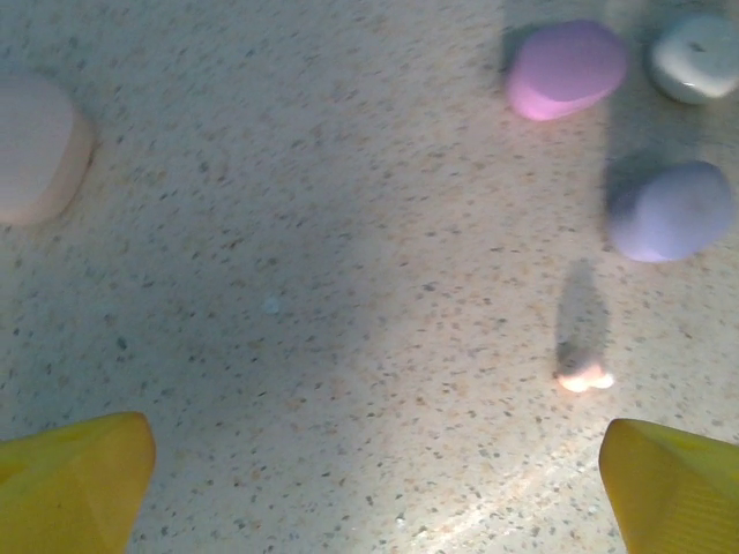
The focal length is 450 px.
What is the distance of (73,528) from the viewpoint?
0.071m

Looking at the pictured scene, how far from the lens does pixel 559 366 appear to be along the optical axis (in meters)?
0.212

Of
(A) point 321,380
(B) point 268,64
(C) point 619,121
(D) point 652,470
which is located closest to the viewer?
(D) point 652,470

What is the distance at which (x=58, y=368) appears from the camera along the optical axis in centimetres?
18.4

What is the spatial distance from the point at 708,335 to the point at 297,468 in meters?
0.216

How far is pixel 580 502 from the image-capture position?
0.206 metres

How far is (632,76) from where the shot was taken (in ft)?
0.820

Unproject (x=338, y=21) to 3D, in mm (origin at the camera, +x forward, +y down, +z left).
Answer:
(229, -131, 16)

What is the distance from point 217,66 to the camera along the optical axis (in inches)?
8.48

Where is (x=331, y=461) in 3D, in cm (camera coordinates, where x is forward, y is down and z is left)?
(19.3, 8.0, 1.6)

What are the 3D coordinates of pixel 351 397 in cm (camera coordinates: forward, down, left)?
(19.9, 5.4, 0.8)

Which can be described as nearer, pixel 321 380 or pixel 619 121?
pixel 321 380

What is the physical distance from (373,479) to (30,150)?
7.58 inches

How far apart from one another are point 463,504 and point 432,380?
0.184 feet

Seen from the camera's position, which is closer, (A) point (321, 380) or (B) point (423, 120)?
(A) point (321, 380)

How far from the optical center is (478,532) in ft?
0.647

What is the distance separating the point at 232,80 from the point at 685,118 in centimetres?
24.6

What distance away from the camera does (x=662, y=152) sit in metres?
0.244

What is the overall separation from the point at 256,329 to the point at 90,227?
0.085 metres

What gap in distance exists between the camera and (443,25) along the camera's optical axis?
0.237 meters

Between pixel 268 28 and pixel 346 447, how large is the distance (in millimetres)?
204

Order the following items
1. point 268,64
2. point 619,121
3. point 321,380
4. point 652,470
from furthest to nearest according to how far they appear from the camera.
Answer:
point 619,121 > point 268,64 > point 321,380 > point 652,470

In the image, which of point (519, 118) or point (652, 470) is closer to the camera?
point (652, 470)
